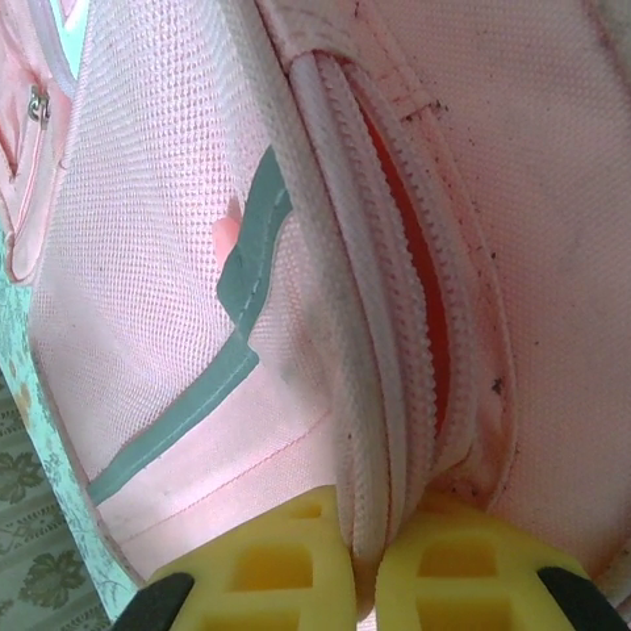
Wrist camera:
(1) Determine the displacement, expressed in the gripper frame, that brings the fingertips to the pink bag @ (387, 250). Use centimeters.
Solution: right 0.3, up 5.1, back 0.6
